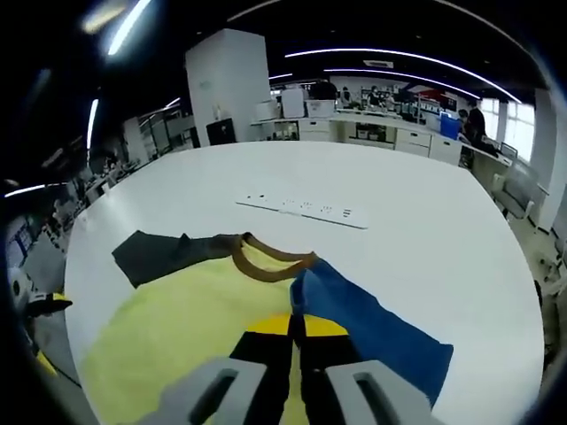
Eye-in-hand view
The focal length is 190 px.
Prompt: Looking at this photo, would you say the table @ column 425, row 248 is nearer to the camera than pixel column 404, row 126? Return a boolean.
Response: true

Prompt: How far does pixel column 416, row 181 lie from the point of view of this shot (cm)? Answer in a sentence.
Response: Relative to the camera, pixel column 416, row 181 sits at a depth of 44.6 cm.

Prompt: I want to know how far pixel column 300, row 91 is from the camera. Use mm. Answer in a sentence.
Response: The camera sees pixel column 300, row 91 at a depth of 1744 mm.

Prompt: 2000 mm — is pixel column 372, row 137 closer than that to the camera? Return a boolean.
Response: false

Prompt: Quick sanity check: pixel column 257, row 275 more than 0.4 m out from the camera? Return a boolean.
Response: false

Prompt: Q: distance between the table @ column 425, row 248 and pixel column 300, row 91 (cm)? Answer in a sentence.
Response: As the crow flies, the table @ column 425, row 248 to pixel column 300, row 91 is 220.8 cm.

